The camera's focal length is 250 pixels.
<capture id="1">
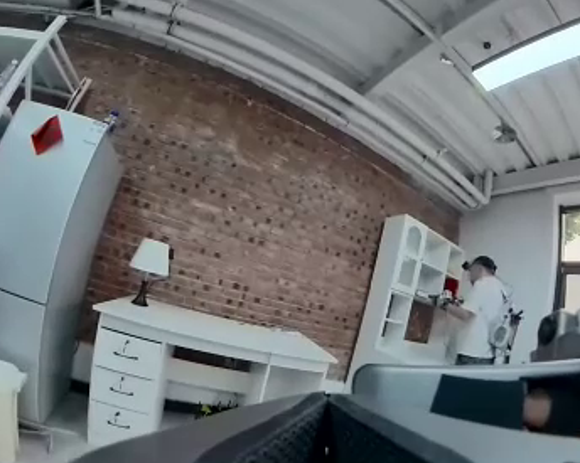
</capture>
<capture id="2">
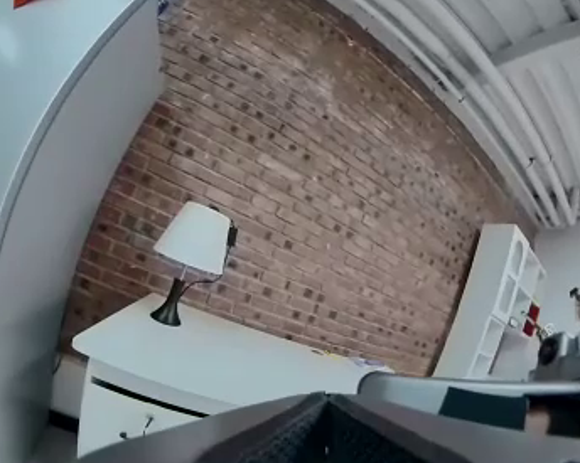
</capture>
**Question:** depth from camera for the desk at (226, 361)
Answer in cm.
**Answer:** The depth is 65 centimeters.

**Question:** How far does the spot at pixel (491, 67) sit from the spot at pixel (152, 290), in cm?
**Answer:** approx 215 centimeters

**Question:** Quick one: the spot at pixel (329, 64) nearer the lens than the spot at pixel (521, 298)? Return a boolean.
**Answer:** True

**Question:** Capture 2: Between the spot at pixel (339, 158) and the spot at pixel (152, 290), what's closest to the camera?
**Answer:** The spot at pixel (152, 290) is nearer.

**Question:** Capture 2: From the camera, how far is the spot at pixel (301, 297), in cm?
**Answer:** 121 centimeters, roughly.

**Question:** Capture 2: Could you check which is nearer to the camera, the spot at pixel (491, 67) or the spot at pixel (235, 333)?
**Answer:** The spot at pixel (235, 333) is closest.

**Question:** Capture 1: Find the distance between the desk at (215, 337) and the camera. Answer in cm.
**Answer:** Approximately 117 centimeters.

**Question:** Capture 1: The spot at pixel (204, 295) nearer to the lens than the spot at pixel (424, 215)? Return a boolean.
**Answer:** True

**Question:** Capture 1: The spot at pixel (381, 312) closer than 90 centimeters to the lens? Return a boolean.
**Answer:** False

